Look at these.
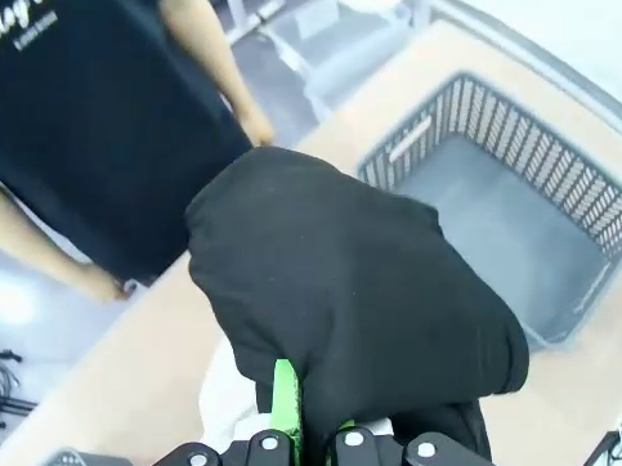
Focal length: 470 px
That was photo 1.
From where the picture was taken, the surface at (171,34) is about 632 millimetres away.
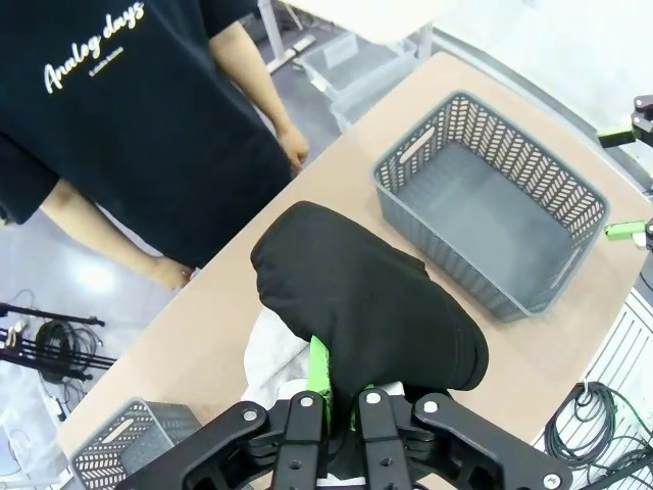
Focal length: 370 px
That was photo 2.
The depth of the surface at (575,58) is 1240 millimetres.
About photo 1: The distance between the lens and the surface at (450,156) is 646 millimetres.
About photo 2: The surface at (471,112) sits 533 millimetres from the camera.
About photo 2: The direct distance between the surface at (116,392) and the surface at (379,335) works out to 654 millimetres.
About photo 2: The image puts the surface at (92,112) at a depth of 383 millimetres.
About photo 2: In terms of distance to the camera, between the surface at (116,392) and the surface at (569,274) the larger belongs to the surface at (116,392).
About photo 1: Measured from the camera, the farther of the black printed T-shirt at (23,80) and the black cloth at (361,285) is the black printed T-shirt.
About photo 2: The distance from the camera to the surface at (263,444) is 94 millimetres.
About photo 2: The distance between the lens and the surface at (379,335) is 132 millimetres.
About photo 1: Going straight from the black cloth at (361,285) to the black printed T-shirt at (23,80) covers 442 millimetres.
